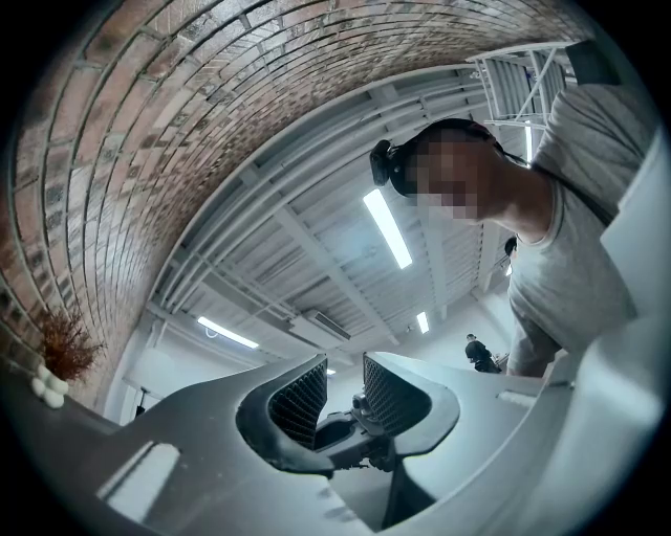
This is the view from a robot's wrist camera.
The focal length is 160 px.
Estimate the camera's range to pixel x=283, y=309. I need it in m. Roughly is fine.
2.79 m

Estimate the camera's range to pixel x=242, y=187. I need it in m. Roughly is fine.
1.71 m

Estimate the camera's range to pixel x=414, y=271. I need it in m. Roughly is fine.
3.17 m

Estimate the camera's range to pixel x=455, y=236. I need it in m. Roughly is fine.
2.87 m

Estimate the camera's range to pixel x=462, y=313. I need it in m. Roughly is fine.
4.06 m

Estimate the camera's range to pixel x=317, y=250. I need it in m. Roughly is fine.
2.14 m

